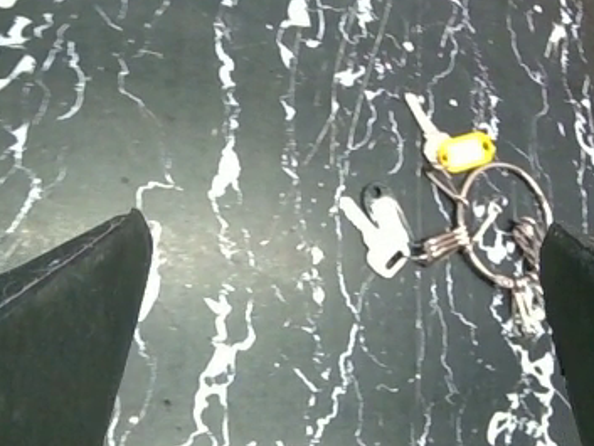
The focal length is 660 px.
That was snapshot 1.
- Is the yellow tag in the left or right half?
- Right.
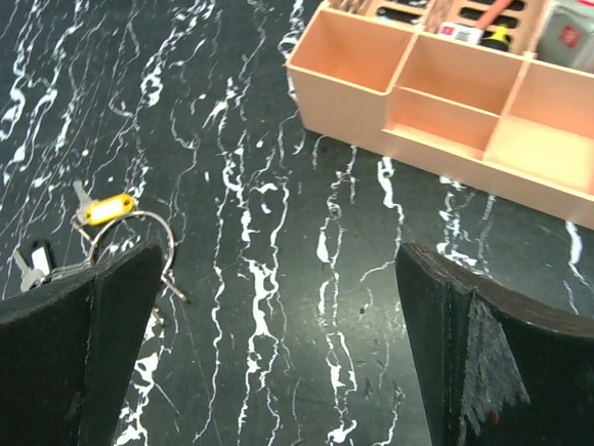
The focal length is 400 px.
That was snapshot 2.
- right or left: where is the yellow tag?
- Left.
